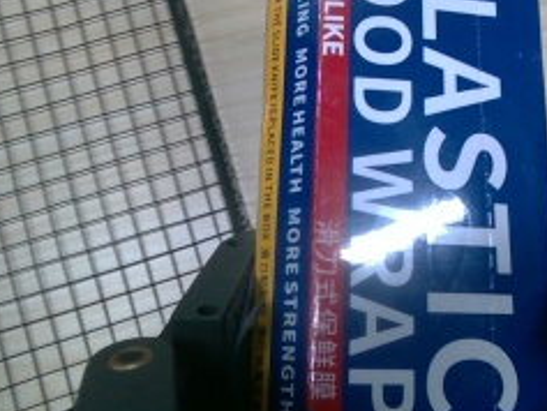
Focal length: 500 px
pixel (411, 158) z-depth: 80 mm
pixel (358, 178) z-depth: 79 mm
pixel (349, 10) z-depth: 87 mm
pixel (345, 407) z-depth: 70 mm
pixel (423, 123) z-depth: 81 mm
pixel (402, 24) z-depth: 87 mm
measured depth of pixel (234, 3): 279 mm
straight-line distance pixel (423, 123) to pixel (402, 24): 19 mm
